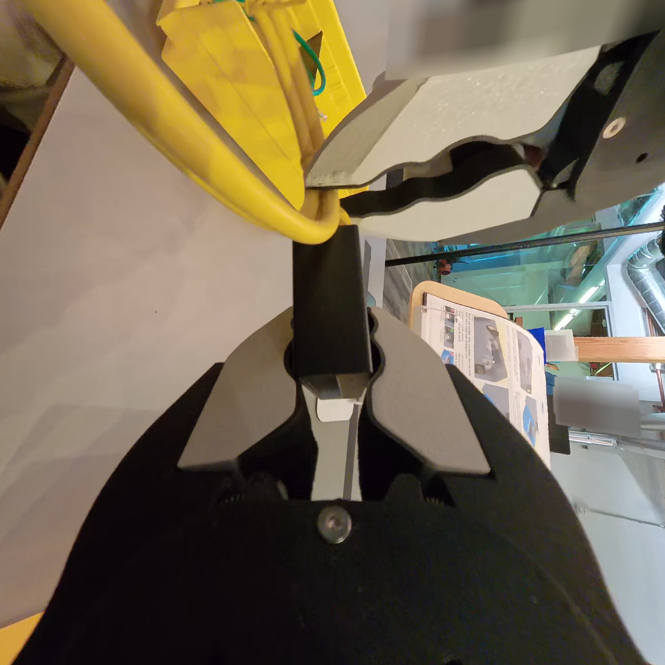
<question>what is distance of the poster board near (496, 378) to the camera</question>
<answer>530 millimetres</answer>
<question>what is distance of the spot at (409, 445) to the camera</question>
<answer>67 millimetres</answer>
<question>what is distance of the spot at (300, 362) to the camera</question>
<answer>86 millimetres</answer>
